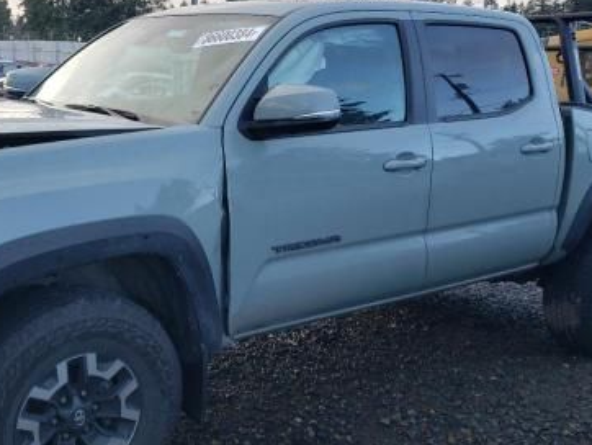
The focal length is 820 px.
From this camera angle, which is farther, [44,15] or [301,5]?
[44,15]

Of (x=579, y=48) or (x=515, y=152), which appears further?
(x=579, y=48)

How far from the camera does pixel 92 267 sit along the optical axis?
298 cm

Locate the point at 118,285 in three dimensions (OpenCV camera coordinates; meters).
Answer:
(-0.68, 0.24, 3.09)

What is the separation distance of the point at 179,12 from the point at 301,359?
6.59ft

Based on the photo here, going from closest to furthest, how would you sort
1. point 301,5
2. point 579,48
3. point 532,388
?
point 301,5 < point 532,388 < point 579,48

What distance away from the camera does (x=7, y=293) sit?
8.83 feet

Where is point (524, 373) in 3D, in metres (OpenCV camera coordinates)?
(1.26, 0.84, 4.71)

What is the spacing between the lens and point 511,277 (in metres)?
4.70

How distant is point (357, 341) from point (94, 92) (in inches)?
88.4

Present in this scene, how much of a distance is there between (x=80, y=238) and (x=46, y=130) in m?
0.43

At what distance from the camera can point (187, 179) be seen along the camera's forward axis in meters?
2.95

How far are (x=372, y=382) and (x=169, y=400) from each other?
169cm

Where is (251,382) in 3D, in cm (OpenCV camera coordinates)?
(-24, 84, 430)

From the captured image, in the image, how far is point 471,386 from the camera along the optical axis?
446 centimetres

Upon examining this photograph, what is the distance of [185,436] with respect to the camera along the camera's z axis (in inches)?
143

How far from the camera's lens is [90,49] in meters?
4.30

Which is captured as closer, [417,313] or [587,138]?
[587,138]

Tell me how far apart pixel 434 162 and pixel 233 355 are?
5.42 ft

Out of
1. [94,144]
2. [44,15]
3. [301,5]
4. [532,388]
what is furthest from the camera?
[44,15]

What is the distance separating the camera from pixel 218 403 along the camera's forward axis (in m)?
4.01

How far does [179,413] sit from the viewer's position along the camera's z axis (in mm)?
3059

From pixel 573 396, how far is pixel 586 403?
84 millimetres
